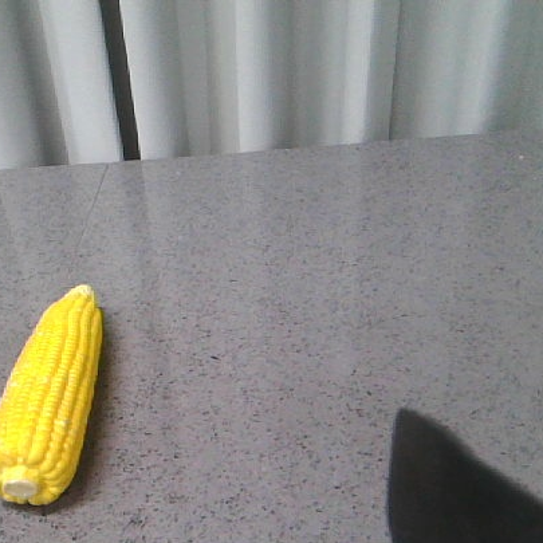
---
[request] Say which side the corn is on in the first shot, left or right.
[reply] Left
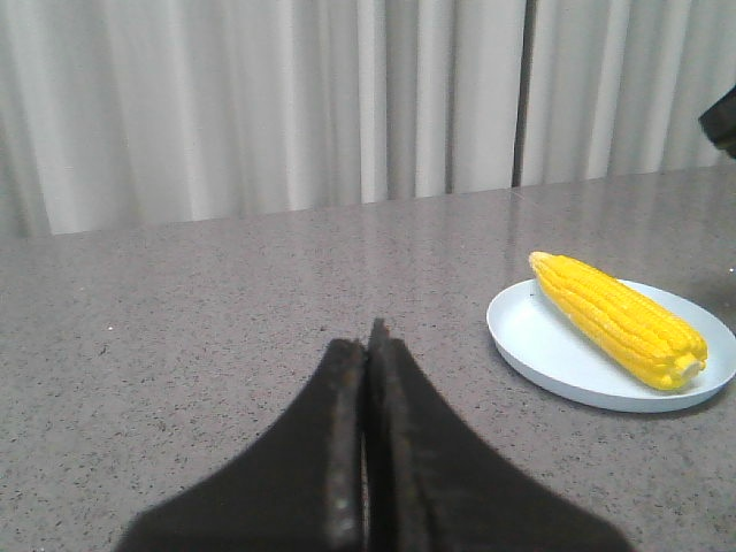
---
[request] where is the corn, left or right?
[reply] Right
